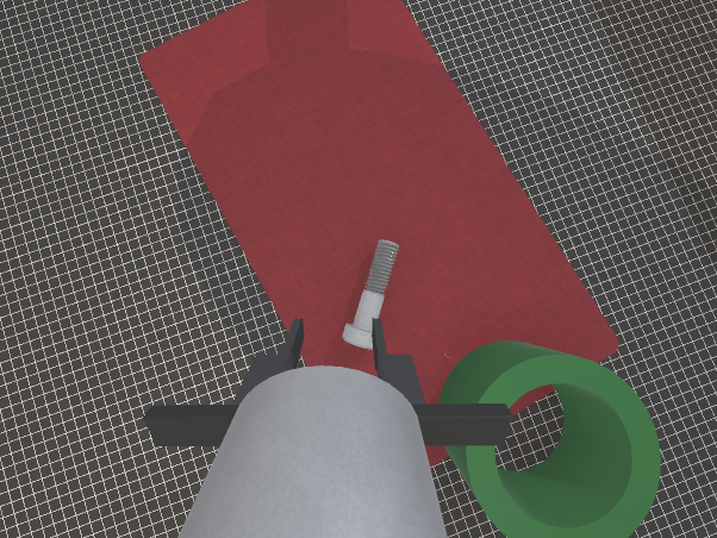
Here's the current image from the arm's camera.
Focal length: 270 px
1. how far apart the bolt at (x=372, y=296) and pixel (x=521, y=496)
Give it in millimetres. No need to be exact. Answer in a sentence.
I'd say 152 mm.
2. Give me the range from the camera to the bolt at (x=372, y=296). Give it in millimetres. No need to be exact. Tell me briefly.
183 mm.
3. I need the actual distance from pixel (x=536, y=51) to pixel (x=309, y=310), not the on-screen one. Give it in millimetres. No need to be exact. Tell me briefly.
Somewhere around 278 mm.
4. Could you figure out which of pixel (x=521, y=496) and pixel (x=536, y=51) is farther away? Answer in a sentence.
My answer is pixel (x=536, y=51).
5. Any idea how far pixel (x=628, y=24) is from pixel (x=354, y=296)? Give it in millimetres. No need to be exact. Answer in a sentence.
I'd say 320 mm.
